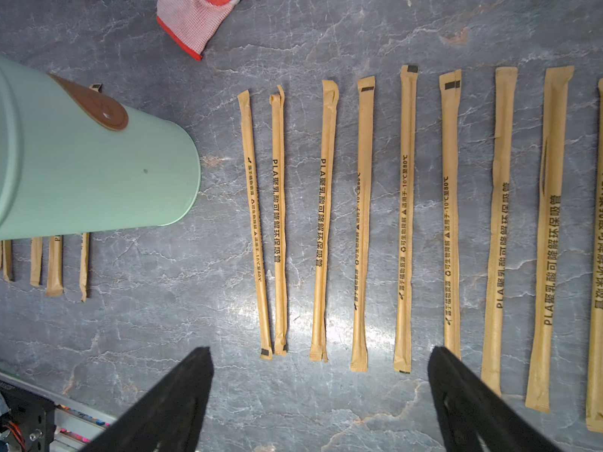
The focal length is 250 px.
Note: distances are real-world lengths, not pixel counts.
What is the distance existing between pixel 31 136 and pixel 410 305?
266mm

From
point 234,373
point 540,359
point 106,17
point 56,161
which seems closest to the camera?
point 56,161

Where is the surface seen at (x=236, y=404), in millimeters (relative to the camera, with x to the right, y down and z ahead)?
(-65, 171, 271)

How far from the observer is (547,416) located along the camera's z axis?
0.603ft

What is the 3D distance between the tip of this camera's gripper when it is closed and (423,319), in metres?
0.149

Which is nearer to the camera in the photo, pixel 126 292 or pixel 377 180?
pixel 377 180

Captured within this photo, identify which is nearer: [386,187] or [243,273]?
[386,187]

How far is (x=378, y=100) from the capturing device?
20.7 cm

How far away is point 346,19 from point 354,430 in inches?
13.35

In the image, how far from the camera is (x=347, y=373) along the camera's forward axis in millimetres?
232

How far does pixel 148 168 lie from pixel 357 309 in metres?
0.203

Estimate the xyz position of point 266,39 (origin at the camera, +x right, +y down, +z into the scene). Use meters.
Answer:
(-0.032, -0.161, 0.235)

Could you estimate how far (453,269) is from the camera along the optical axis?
19.5cm

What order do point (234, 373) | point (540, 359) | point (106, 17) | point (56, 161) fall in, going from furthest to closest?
point (106, 17), point (234, 373), point (540, 359), point (56, 161)

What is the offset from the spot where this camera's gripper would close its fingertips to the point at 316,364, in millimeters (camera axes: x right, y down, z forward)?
(8, 73, 145)

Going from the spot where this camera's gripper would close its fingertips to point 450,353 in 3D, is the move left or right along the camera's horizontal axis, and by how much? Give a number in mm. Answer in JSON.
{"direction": "right", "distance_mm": 46}

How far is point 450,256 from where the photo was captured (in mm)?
194

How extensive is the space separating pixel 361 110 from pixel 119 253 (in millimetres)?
303

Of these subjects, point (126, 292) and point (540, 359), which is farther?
point (126, 292)

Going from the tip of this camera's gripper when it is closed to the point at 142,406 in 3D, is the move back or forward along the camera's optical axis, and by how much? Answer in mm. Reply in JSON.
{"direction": "back", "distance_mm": 24}

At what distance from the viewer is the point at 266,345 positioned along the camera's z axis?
0.827ft

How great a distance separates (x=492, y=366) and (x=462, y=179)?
0.138 m

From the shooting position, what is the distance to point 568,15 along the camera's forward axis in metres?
0.163

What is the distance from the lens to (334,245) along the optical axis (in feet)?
0.747

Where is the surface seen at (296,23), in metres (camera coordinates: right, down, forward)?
(-0.004, -0.170, 0.225)

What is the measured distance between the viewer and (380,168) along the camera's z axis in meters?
0.211

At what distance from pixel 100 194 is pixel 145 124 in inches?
2.67
